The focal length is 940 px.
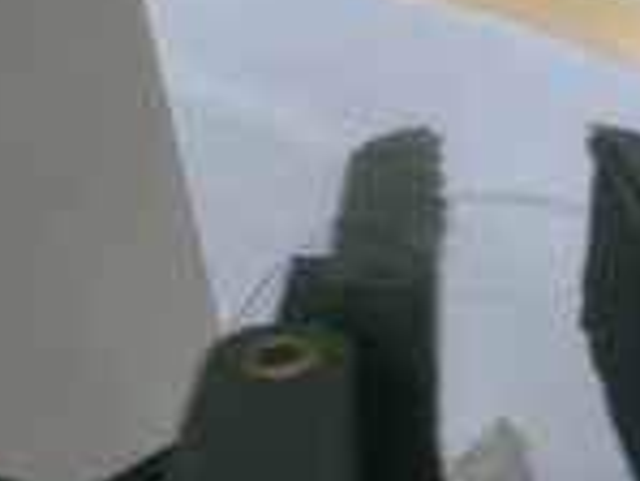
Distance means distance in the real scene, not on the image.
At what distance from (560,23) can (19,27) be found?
0.929 feet

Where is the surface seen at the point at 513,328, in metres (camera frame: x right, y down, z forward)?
(0.049, 0.022, 0.235)

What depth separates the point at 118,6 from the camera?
0.122 metres

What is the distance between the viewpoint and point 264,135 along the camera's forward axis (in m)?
0.292

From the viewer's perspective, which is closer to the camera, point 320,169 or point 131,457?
point 131,457

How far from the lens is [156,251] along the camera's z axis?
151 millimetres

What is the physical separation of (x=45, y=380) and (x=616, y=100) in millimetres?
216

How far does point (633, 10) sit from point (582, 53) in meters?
0.066

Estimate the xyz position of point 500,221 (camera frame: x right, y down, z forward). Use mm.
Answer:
(51, -6, 260)

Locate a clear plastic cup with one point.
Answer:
(530, 272)

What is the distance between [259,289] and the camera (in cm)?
24.2

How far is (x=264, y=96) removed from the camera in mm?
305

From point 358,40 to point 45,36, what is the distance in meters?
0.220

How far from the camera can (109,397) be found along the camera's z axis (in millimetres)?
154

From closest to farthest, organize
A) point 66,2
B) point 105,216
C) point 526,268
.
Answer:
1. point 66,2
2. point 105,216
3. point 526,268

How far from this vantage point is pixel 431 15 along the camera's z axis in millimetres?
332

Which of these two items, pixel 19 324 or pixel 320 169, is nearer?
pixel 19 324

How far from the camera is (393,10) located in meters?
0.335
